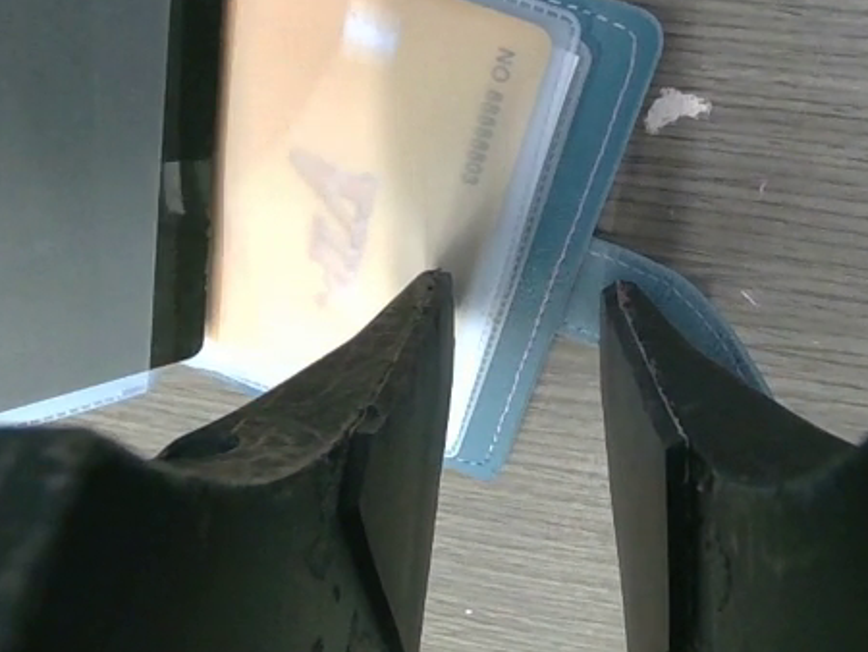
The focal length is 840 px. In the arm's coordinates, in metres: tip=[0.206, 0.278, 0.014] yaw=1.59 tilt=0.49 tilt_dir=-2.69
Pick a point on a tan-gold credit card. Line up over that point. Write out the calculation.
Tan-gold credit card: at (384, 72)
Spot straight below the gripper: (524, 298)
Gap right in the image ≈ -0.022 m
Gap up in the image ≈ 0.040 m
Image right, in the arm's axes = (cos(yaw), sin(yaw)) = (cos(1.59), sin(1.59)) = (-0.019, 1.000)
Image up, in the arm's axes = (-sin(yaw), cos(yaw)) = (-1.000, -0.019)
Move = gap right × image right + gap up × image up = -0.022 × (-0.019, 1.000) + 0.040 × (-1.000, -0.019) = (-0.040, -0.023) m
New position = tip + move = (0.206, 0.278) + (-0.040, -0.023) = (0.166, 0.255) m
Length of the move = √((-0.040)² + (-0.023)²) = 0.046 m
Lined up already (within 0.02 m)? 0.046 ≥ 0.02, so no
